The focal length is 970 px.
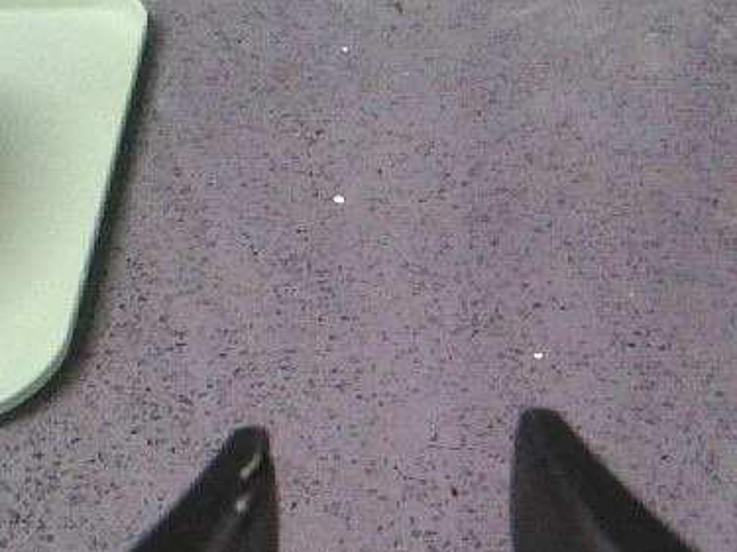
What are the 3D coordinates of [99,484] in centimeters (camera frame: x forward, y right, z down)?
(32.1, -8.7, 6.7)

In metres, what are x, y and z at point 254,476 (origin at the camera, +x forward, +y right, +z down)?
(0.099, -0.011, 0.020)

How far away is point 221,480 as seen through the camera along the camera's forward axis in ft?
0.32

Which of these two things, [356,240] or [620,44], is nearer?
[356,240]

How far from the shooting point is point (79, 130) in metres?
0.44

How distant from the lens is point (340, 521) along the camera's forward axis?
31.0 centimetres

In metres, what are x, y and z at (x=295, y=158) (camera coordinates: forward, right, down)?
(0.426, -0.032, -0.052)

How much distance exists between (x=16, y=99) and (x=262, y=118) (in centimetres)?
11.6

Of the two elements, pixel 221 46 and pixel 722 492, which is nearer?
pixel 722 492

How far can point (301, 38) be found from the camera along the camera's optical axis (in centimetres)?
48.8

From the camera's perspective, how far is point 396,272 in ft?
1.25

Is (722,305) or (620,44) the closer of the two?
(722,305)

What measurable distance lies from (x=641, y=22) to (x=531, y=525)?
43.7 centimetres

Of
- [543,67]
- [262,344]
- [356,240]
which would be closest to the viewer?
[262,344]

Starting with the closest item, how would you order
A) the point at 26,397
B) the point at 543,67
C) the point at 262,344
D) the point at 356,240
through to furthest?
the point at 26,397 < the point at 262,344 < the point at 356,240 < the point at 543,67

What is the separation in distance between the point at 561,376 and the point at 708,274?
79mm

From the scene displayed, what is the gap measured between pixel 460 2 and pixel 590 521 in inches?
17.81

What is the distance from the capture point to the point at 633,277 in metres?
0.37

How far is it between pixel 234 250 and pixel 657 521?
0.31 metres

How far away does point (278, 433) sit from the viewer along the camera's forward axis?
0.33m

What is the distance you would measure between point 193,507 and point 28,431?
26.4 cm

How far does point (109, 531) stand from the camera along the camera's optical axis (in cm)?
31.1

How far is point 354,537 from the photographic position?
30.7 cm
